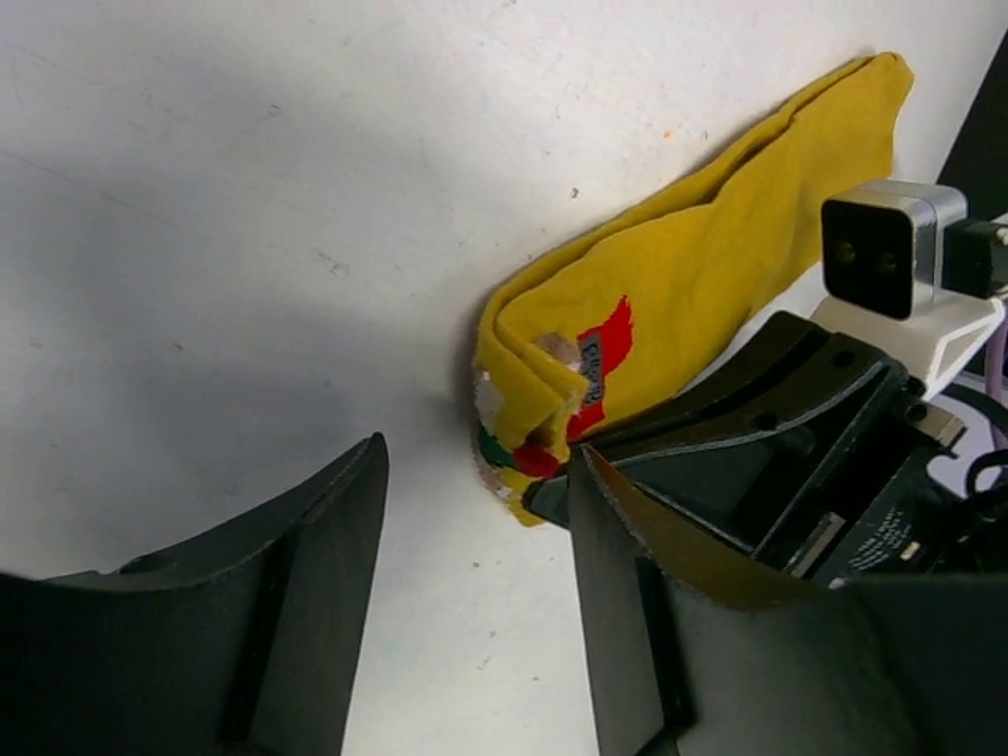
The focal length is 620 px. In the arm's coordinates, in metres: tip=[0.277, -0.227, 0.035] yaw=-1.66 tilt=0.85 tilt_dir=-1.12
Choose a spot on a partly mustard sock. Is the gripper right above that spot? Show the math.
Partly mustard sock: at (618, 315)
Spot straight below the gripper: (411, 414)
Error right in the image ≈ 0.072 m
Error up in the image ≈ 0.013 m
Image right, in the arm's axes = (cos(yaw), sin(yaw)) = (cos(-1.66), sin(-1.66)) = (-0.089, -0.996)
Image up, in the arm's axes = (-sin(yaw), cos(yaw)) = (0.996, -0.089)
Move = error right · image right + error up · image up = 0.072 · (-0.089, -0.996) + 0.013 · (0.996, -0.089) = (0.007, -0.073) m
Goal = tip + move = (0.277, -0.227) + (0.007, -0.073) = (0.284, -0.300) m
Distance to move = √(0.007² + (-0.073)²) = 0.073 m
Lined up (within 0.02 m)? 0.073 ≥ 0.02, so no
